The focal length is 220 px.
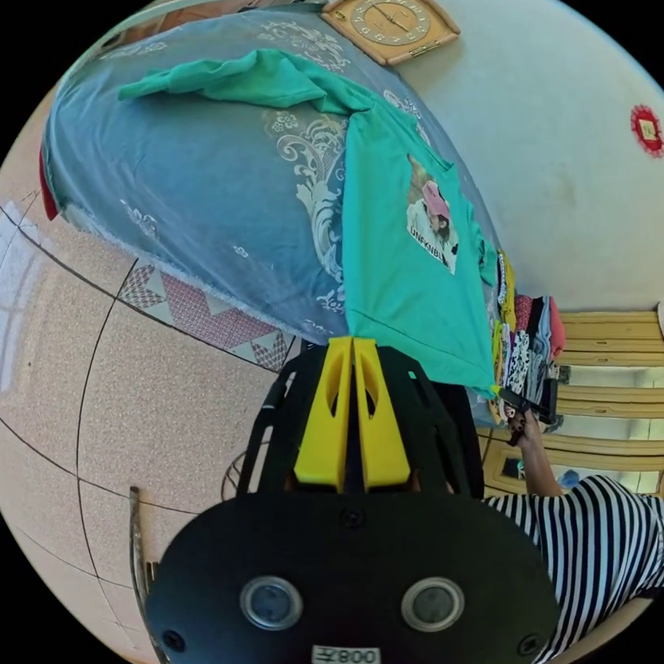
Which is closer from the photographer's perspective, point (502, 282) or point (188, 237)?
point (188, 237)

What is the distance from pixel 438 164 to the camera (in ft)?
1.88

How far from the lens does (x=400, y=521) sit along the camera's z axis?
0.04 metres

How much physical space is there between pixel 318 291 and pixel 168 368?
63.4 centimetres

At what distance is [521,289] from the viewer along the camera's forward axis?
1.39 metres

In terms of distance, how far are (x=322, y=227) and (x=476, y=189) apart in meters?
1.11

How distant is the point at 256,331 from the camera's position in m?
0.84

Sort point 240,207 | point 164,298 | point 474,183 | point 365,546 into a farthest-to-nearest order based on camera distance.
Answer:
point 474,183
point 164,298
point 240,207
point 365,546

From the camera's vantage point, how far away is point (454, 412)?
0.50 metres

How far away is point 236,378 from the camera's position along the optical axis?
0.79 meters

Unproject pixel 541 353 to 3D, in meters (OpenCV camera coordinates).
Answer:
(1.382, 0.121, 1.069)

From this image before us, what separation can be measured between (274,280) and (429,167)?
574mm

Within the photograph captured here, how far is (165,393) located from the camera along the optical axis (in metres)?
0.63

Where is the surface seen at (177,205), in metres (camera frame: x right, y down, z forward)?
(-0.191, -0.156, 0.215)

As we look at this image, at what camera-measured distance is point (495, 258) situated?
2.604ft

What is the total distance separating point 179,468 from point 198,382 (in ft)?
1.14

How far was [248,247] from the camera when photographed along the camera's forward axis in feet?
0.93

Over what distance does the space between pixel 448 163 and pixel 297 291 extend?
30.10 inches

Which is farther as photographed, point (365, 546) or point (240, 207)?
point (240, 207)

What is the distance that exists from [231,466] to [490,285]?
53.45 inches

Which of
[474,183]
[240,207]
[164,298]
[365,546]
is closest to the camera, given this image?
[365,546]

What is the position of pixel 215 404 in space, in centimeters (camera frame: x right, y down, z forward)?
(-43.3, 25.5, 73.6)
